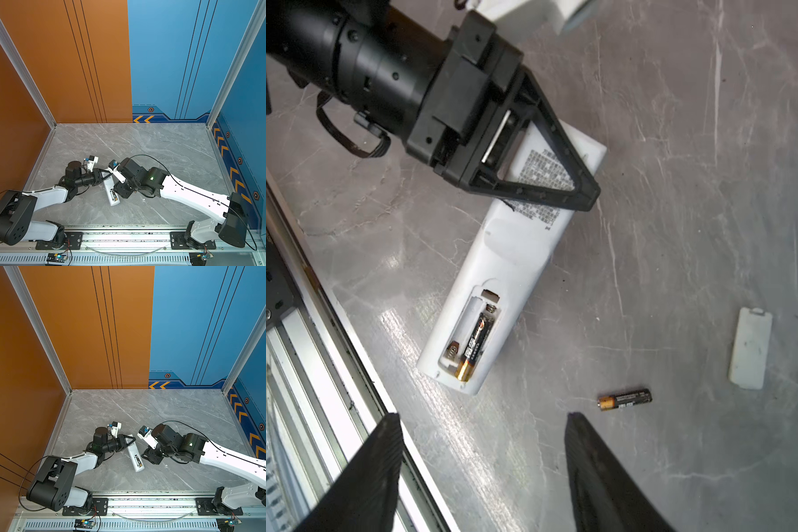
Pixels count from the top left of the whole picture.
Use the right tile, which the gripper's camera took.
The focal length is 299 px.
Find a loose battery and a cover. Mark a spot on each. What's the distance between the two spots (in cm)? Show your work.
Loose battery: pixel (625, 398), depth ≈ 25.1 cm
Cover: pixel (750, 347), depth ≈ 24.8 cm
Offset in the image plane ≈ 11.1 cm
Depth offset = 25.1 − 24.8 = 0.3 cm
Straight-line distance = √(offset in the image plane² + depth offset²) = √(11.1² + 0.3²) = 11.1 cm
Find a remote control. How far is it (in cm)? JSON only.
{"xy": [511, 257], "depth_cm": 18.9}
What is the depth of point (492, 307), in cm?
19.6
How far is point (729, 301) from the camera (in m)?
0.26
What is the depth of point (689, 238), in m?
0.28
